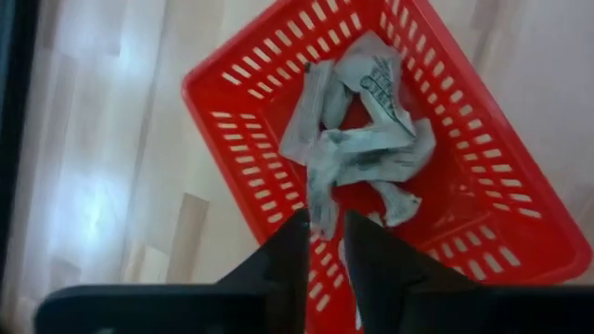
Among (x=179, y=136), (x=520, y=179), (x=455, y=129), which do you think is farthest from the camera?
(x=179, y=136)

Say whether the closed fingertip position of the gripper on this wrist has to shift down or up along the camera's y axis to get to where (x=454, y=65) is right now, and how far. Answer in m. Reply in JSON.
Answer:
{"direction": "up", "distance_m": 0.059}

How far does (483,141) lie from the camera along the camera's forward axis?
0.126 m

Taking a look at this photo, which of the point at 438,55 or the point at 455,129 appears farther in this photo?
the point at 455,129

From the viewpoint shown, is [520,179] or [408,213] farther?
[408,213]

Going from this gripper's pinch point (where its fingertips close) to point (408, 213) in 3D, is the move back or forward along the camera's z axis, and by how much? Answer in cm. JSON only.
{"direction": "forward", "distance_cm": 4.7}

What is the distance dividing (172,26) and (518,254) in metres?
0.250

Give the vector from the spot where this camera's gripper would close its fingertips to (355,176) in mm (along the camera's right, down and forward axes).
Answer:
(19, -15, 48)

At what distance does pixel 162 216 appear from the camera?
230mm

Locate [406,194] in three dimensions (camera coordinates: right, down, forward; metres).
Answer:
(0.058, 0.013, 0.161)

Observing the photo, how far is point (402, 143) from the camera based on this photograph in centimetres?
15.4

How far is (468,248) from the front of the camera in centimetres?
14.6

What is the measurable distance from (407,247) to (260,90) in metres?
0.135

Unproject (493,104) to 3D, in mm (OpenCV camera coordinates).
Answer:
(70, -24, 108)

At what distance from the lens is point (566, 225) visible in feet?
0.341

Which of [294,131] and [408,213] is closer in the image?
[408,213]

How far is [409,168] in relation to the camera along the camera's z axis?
0.504 ft

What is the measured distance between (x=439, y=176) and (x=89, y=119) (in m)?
0.270

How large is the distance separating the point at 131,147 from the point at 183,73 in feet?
0.243

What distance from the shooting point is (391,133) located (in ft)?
0.512

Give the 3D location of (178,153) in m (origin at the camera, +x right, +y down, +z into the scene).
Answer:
(-0.090, -0.012, 0.223)

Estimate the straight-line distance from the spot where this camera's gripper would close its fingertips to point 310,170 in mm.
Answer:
53

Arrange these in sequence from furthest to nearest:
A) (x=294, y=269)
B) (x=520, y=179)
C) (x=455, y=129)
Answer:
(x=455, y=129) > (x=520, y=179) > (x=294, y=269)

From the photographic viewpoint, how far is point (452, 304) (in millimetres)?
42

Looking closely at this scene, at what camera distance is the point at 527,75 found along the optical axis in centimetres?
15.2

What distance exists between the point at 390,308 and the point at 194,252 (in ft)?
0.621

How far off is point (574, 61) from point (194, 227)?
9.63 inches
